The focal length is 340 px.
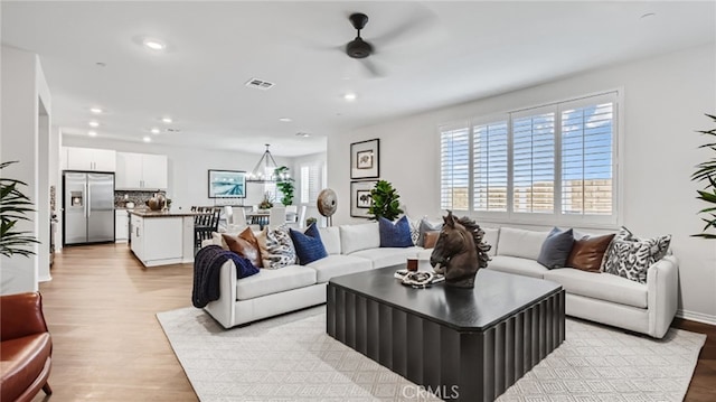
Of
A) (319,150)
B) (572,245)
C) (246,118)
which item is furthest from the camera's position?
(319,150)

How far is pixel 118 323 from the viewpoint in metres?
3.24

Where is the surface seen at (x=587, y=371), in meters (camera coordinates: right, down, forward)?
(1.58, 1.17, 2.35)

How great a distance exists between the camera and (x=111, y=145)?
28.5ft

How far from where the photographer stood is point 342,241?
185 inches

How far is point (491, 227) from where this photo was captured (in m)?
4.97

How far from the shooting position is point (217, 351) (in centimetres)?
268

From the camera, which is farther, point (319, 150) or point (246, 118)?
point (319, 150)

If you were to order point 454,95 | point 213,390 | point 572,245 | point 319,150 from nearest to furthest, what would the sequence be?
1. point 213,390
2. point 572,245
3. point 454,95
4. point 319,150

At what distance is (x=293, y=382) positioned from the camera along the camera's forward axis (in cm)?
223

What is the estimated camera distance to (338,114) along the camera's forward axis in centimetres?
593

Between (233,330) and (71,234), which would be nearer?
(233,330)

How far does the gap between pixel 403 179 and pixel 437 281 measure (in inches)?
139

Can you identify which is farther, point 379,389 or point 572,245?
point 572,245

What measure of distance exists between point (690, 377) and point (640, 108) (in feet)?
8.70

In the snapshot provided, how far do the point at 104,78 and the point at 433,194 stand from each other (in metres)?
4.78

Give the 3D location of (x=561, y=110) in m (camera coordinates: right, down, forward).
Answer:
(2.49, -1.11, 4.20)

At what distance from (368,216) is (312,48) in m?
3.92

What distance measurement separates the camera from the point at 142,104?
17.3 ft

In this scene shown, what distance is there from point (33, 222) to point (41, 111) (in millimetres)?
1814

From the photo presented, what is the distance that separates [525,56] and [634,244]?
2097mm

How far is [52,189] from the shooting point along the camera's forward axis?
667 cm

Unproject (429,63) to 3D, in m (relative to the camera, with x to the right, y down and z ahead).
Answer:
(0.75, -1.46, 3.62)
